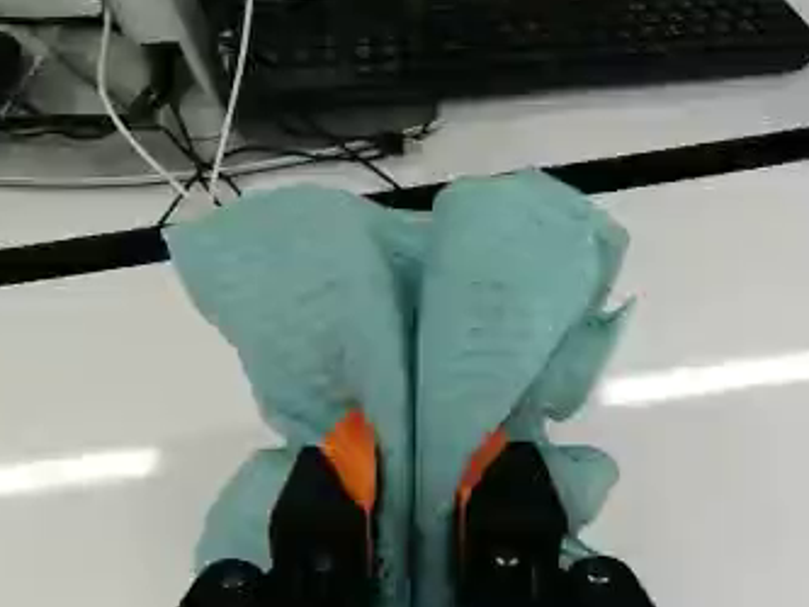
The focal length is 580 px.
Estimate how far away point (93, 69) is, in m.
0.45
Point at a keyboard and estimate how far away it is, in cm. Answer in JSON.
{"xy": [326, 52], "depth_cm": 41.7}
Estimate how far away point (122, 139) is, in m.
0.42
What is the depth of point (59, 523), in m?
0.30
